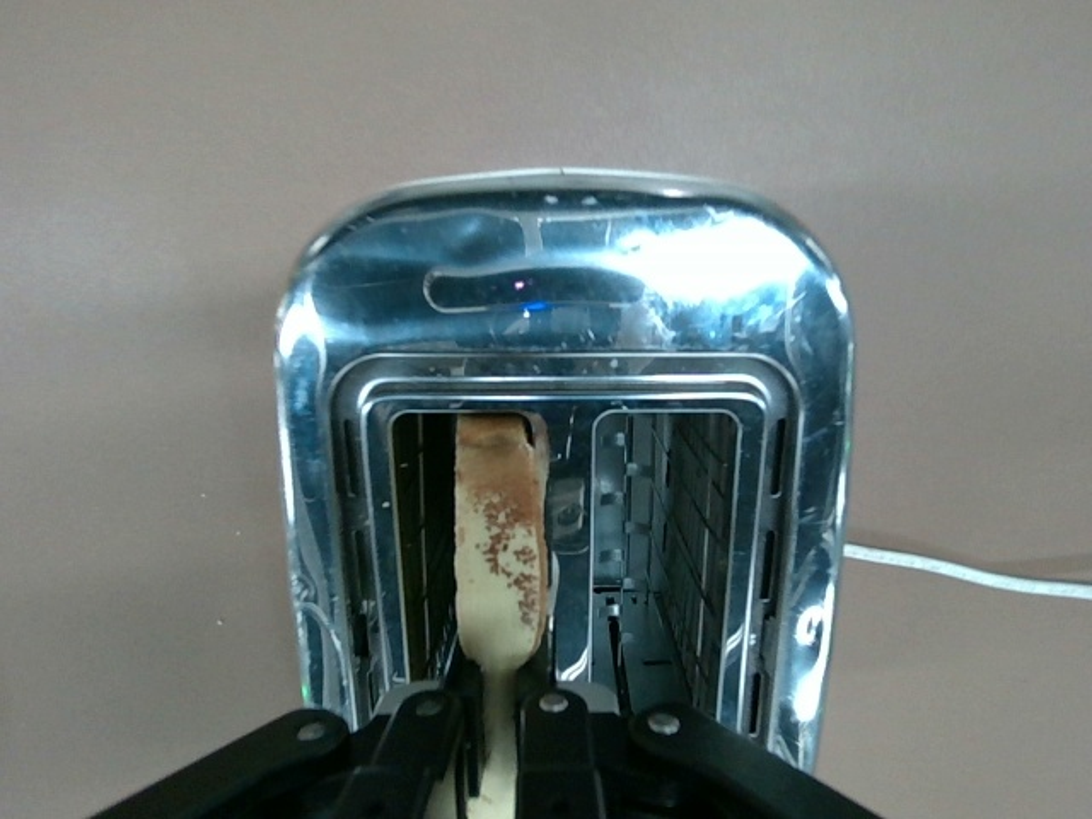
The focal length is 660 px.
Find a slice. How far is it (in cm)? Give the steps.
Position in the image: (500, 546)
Opposite edges: (455, 617), (547, 615)
Span in pixels = √((547 - 455)² + (617 - 615)²) = 92 px
Real span ≈ 1.9 cm
Depth = focal length · real span / span in pixels = 660 · 1.9 / 92 = 13.6 cm
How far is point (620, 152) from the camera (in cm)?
31.9
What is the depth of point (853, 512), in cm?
36.5
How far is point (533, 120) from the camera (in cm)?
31.5
